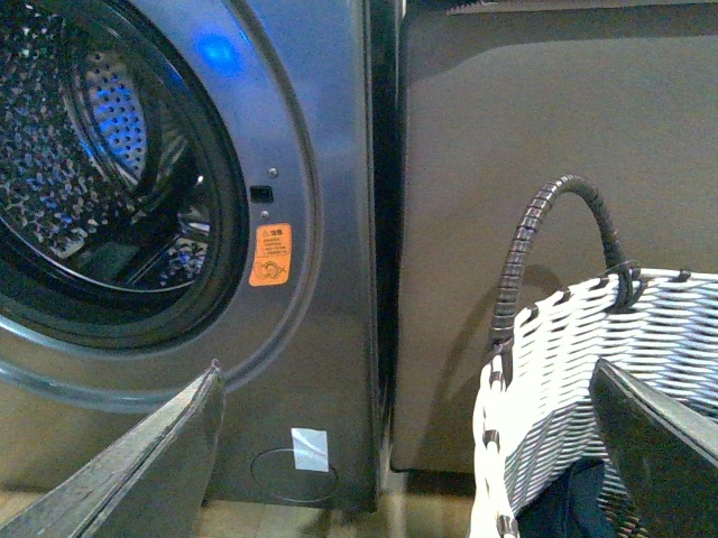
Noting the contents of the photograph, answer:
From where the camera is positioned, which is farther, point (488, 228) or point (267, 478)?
point (267, 478)

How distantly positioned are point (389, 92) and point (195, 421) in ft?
1.048

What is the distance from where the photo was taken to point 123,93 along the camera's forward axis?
77.0cm

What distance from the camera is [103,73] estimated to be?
2.471 feet

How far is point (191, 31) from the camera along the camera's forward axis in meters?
0.304

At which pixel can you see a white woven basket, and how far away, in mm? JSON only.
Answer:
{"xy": [583, 371], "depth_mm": 354}

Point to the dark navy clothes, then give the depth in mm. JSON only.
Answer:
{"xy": [567, 506], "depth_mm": 414}

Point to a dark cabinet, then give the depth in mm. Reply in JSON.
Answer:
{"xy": [539, 168], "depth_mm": 345}

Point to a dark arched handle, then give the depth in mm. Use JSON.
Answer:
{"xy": [524, 239], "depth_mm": 238}

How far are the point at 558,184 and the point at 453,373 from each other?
0.269 meters

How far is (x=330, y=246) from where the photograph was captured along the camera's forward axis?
37.8 centimetres

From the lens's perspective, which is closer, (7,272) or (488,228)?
(488,228)

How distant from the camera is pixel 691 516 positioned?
2.92 inches

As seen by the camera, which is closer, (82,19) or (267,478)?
(82,19)

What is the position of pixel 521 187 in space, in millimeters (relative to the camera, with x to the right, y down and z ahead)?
(129, -69, 354)

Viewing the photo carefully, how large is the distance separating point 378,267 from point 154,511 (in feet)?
1.122

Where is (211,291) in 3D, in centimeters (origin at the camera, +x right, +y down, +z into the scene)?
(-14.2, 1.7, 42.9)

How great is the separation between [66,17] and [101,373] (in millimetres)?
362

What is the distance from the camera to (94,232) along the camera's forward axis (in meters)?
0.772

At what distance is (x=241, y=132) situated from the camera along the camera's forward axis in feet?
1.113

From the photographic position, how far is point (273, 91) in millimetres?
318
